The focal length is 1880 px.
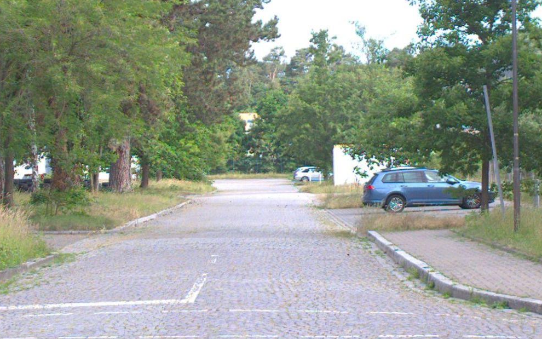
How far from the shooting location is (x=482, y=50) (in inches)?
1680

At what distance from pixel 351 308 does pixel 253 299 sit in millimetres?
1414

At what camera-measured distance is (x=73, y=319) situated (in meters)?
18.3

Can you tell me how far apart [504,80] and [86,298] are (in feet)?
75.4

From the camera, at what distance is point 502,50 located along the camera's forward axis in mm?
41844

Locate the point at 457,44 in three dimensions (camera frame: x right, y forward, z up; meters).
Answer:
(4.24, 42.69, 2.83)

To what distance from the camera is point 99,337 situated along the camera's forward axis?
16309 mm

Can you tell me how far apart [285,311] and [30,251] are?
1154 cm

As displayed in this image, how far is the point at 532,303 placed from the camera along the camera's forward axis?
2088cm

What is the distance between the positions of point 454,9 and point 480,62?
2.07 meters

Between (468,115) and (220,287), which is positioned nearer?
(220,287)

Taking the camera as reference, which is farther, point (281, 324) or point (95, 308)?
point (95, 308)

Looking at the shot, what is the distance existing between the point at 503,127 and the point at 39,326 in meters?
25.0

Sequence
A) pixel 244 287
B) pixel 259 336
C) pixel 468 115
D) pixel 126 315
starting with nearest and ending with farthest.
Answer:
1. pixel 259 336
2. pixel 126 315
3. pixel 244 287
4. pixel 468 115

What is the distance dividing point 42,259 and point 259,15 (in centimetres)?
4853

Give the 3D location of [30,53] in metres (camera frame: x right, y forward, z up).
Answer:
(-5.81, 45.22, 2.78)

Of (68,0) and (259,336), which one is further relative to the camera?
(68,0)

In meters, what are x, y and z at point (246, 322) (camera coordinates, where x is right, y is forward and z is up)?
(-0.23, 17.81, -1.44)

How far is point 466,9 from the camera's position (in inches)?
1697

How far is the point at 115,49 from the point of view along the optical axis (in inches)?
1754

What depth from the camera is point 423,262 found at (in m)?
28.7

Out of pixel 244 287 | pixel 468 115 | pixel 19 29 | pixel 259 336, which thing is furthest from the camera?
pixel 19 29

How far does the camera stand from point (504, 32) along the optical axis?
4322 centimetres
